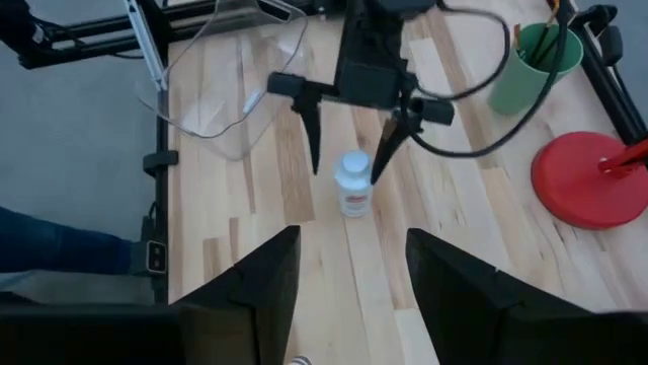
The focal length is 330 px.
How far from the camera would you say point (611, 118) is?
0.520 metres

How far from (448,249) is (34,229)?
3.647ft

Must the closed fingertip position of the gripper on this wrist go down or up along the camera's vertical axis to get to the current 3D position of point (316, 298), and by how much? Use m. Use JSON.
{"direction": "down", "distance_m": 0.144}

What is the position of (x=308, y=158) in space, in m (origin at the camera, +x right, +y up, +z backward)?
(-0.028, 0.041, -0.541)

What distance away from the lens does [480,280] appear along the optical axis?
0.068m

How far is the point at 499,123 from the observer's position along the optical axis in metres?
0.536

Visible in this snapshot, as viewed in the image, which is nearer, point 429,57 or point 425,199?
point 425,199

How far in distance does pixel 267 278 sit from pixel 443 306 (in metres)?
0.043

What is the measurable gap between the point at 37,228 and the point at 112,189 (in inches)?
27.77

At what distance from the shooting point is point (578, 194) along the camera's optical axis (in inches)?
18.12

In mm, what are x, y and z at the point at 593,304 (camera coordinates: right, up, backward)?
(360, -162, -437)

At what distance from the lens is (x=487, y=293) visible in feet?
0.207

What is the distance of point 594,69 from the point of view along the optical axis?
0.537 metres

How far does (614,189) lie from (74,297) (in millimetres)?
1694

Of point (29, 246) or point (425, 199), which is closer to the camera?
point (425, 199)

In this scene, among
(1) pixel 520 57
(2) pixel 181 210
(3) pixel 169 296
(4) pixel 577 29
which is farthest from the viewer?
(4) pixel 577 29

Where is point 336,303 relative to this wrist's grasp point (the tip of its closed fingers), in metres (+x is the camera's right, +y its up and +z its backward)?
(0.006, -0.149, -0.352)

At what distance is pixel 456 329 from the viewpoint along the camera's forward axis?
74 millimetres

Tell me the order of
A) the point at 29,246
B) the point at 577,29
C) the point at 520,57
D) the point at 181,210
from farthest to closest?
1. the point at 29,246
2. the point at 577,29
3. the point at 181,210
4. the point at 520,57

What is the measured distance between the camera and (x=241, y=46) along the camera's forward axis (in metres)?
0.630

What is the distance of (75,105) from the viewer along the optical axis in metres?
1.715

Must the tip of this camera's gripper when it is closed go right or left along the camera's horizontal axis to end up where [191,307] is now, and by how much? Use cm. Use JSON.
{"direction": "left", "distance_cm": 2.7}

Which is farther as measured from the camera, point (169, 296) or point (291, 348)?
point (169, 296)

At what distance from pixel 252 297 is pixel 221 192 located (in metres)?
0.495

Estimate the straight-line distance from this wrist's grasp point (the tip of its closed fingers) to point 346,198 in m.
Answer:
0.303

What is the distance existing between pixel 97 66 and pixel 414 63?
6.248 feet

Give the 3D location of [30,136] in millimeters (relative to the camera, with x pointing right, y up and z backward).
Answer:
(-1513, 245, -1676)
